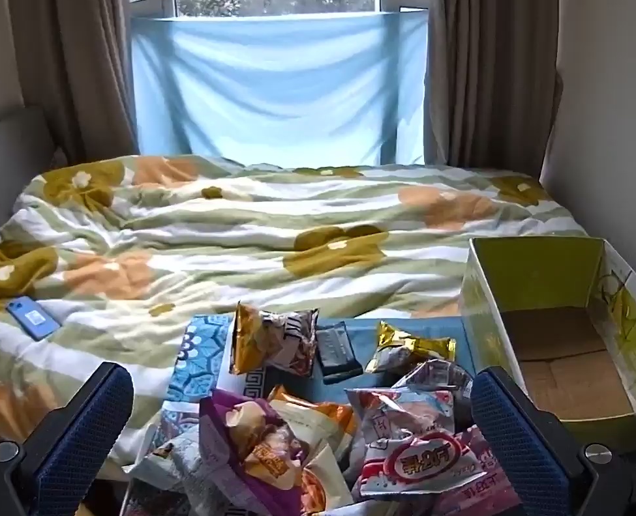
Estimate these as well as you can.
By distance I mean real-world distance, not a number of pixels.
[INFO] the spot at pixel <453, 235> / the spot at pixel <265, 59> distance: 99.4 cm
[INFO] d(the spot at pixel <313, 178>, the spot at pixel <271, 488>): 114.6 cm
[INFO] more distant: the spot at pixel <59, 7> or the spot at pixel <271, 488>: the spot at pixel <59, 7>
